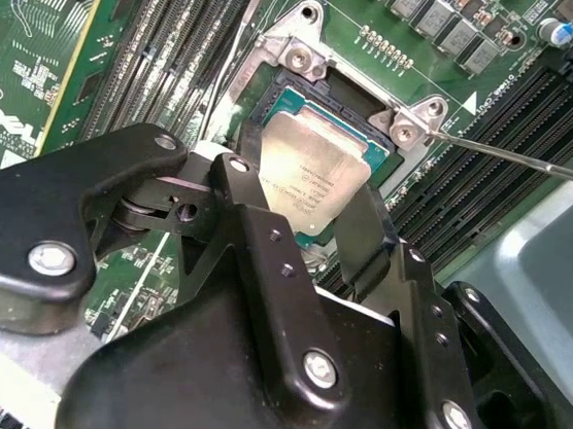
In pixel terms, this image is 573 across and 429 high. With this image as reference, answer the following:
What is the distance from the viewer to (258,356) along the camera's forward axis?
2.63 inches

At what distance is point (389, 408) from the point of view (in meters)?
0.072

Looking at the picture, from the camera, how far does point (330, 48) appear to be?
0.137 metres

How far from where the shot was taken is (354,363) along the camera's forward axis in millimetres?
77

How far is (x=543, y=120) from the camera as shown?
14.8cm

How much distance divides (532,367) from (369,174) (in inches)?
3.05

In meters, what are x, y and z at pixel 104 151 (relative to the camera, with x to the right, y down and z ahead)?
(-0.040, -0.014, 0.089)

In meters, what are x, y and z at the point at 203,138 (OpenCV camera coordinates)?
(-0.032, -0.029, 0.155)

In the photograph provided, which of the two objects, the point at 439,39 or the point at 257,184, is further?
the point at 439,39

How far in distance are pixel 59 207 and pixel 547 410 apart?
105 millimetres

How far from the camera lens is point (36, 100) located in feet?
0.492

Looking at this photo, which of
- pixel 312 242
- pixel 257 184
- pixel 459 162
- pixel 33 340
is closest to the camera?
pixel 33 340

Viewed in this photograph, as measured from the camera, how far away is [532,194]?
166 millimetres

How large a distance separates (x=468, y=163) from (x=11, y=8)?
0.566 ft

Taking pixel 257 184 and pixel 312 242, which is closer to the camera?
pixel 257 184

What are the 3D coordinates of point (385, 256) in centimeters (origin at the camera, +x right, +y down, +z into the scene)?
(2.9, 1.2, 12.1)

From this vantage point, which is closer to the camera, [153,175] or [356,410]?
[356,410]

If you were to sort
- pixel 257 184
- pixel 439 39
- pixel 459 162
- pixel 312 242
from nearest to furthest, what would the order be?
pixel 257 184, pixel 439 39, pixel 459 162, pixel 312 242

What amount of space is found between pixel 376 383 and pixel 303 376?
0.022 m

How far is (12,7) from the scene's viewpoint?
132mm

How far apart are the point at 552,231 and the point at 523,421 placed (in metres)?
0.099

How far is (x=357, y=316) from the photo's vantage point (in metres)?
0.089

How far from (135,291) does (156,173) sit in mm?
120
